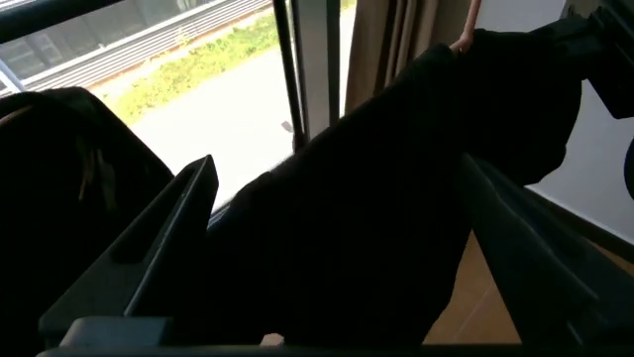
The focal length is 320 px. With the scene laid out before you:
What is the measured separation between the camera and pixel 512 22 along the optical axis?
1.128m

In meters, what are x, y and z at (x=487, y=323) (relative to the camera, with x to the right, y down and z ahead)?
(0.654, 0.547, 1.204)

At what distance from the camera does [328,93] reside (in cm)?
135.0

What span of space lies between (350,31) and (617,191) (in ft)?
3.863

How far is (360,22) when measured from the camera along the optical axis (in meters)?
1.210

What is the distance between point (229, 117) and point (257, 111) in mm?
135

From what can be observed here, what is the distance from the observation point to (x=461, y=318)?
1220mm

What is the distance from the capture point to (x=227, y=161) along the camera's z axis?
1601mm

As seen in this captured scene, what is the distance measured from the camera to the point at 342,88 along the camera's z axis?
1.487 m

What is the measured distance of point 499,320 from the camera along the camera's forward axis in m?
1.203

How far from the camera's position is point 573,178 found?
4.196ft

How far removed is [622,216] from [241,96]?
159.9 cm

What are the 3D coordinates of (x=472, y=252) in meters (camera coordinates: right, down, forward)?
(0.670, 0.314, 1.364)

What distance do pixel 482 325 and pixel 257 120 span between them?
1.280 m

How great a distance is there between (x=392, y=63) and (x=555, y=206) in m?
0.925

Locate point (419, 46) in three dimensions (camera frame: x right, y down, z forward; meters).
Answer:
(0.411, -0.515, 1.253)

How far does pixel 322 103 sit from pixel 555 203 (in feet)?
3.604

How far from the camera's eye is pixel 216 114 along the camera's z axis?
1.416 m
